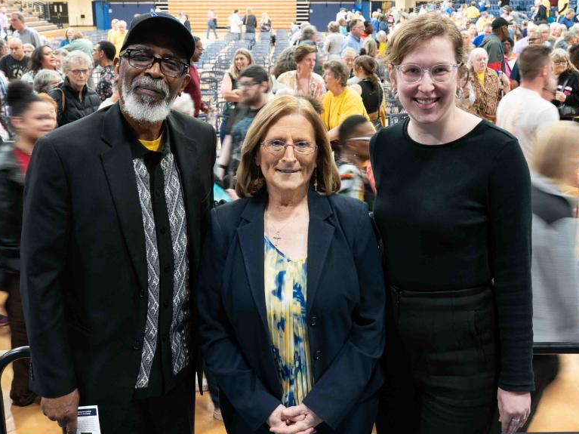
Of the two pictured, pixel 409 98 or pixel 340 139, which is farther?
pixel 340 139

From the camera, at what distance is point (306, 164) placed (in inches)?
70.1

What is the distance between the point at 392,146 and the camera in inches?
68.6

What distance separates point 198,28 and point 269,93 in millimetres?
24382

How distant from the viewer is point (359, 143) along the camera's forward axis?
10.8 feet

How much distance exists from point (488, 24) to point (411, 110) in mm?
10479

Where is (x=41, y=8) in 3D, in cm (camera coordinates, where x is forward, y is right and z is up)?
(3387, -1264, 1060)

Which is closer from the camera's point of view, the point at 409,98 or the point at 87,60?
the point at 409,98

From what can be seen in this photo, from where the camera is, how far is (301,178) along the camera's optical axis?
178 centimetres

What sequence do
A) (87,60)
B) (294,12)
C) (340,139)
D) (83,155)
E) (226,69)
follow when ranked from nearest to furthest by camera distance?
(83,155) < (340,139) < (87,60) < (226,69) < (294,12)

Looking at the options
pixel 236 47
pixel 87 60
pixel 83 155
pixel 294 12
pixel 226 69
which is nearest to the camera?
pixel 83 155

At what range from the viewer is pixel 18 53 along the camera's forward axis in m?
7.94

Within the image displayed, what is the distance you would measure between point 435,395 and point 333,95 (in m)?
3.88

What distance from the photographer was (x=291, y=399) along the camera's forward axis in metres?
1.77

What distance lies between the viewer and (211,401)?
336 centimetres

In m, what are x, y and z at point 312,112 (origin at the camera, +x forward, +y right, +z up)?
(1.79, 0.06, 0.28)

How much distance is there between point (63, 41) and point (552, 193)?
13307 millimetres

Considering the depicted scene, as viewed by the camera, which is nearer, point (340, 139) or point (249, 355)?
point (249, 355)

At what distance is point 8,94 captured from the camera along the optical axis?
3.31 metres

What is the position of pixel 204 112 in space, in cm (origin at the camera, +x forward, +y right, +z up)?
(855, -110, 134)

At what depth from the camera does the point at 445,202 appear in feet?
5.34

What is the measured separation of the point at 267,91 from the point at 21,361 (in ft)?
7.33

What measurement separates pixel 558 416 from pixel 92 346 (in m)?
2.54
